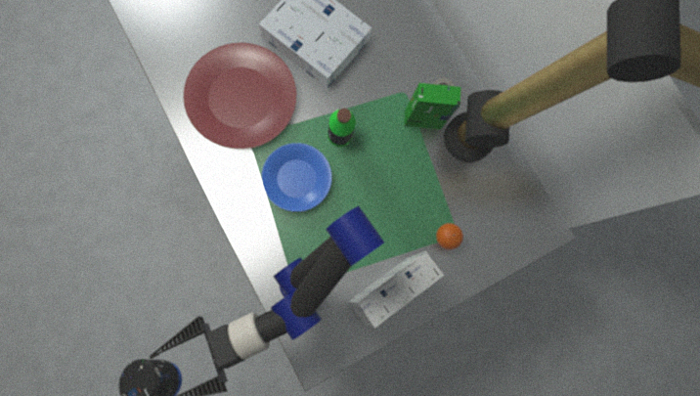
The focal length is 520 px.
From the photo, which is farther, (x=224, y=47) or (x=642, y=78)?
(x=224, y=47)

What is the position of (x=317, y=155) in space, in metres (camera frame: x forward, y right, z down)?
(1.212, -0.077, -0.098)

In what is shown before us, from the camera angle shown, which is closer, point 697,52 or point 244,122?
point 697,52

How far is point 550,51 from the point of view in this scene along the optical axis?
1255mm

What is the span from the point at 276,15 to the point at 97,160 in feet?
4.01

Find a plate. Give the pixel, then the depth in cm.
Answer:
[296,177], 121.2 cm

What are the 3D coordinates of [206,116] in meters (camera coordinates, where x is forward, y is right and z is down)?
(1.216, -0.338, -0.191)

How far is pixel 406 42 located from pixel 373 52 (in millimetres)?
86

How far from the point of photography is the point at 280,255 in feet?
3.87

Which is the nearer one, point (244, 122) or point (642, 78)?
point (642, 78)

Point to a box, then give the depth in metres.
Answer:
(396, 288), 0.982 metres

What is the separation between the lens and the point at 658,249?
2185 mm

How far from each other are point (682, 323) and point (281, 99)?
1.89 m

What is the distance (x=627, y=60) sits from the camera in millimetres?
730

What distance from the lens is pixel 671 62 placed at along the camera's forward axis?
0.72 metres

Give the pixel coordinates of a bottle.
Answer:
(341, 127)

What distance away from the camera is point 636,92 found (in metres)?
1.07

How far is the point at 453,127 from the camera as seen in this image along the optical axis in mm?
1234

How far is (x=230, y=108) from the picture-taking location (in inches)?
48.43

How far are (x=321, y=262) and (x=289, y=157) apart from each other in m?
0.43
